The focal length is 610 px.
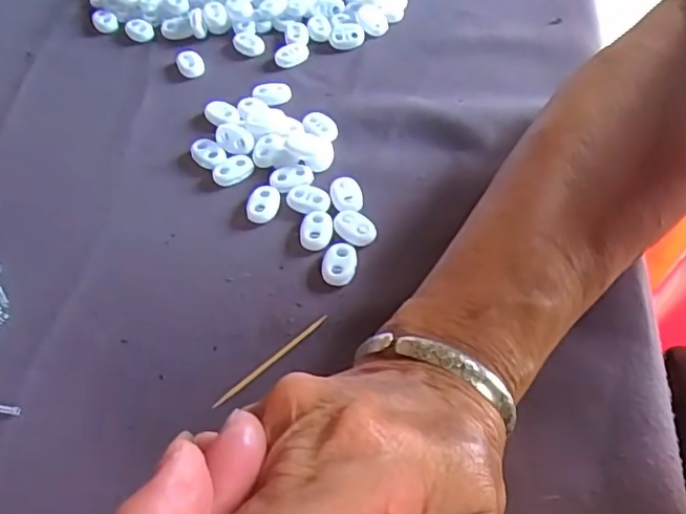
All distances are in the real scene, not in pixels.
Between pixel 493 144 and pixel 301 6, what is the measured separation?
0.166m

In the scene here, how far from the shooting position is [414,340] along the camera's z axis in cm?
20.0

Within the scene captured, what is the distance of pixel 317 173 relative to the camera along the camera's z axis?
320 mm

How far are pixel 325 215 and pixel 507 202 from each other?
94 millimetres

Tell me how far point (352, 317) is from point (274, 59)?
196 mm

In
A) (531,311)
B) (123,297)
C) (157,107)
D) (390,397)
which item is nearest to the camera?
(390,397)

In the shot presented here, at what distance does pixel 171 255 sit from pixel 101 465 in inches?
4.05

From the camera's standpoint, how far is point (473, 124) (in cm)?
33.8

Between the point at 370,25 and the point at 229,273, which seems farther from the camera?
the point at 370,25

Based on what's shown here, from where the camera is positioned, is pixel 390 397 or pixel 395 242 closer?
pixel 390 397

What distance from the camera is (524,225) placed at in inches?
9.05

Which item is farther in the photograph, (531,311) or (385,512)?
(531,311)

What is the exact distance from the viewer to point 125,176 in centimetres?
32.8

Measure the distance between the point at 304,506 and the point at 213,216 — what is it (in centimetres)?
20.1

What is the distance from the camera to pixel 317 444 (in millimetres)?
135

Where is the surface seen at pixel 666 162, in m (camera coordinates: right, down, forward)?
(0.136, -0.040, 0.255)

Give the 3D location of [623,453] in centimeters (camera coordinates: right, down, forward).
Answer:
(10.4, 7.3, 22.4)

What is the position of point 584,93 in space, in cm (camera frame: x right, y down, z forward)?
(10.4, -7.0, 26.2)

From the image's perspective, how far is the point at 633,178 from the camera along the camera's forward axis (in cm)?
24.7

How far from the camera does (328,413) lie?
0.142 meters

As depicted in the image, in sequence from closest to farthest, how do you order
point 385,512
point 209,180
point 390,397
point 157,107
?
point 385,512, point 390,397, point 209,180, point 157,107

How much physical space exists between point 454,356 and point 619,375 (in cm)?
9.2

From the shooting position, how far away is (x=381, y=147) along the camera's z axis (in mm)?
332
